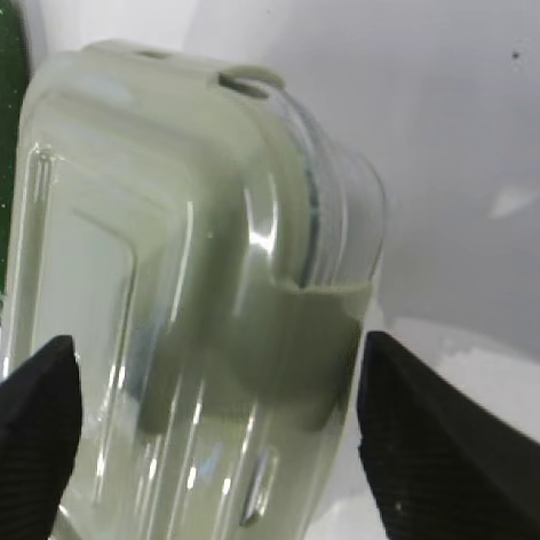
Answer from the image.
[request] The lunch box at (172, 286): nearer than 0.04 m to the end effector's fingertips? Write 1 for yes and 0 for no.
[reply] 1
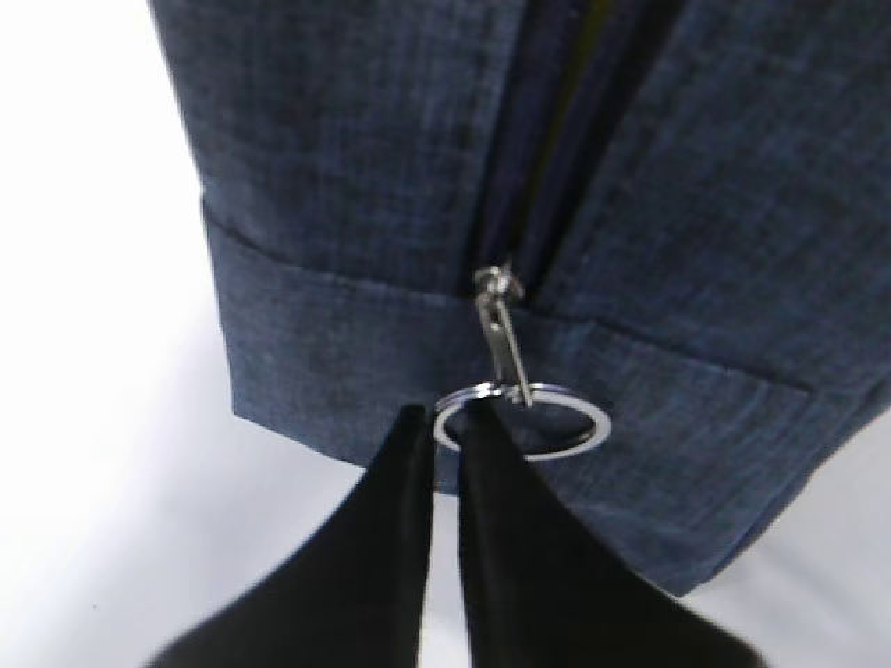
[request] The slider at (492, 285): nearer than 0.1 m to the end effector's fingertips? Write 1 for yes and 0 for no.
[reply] 1
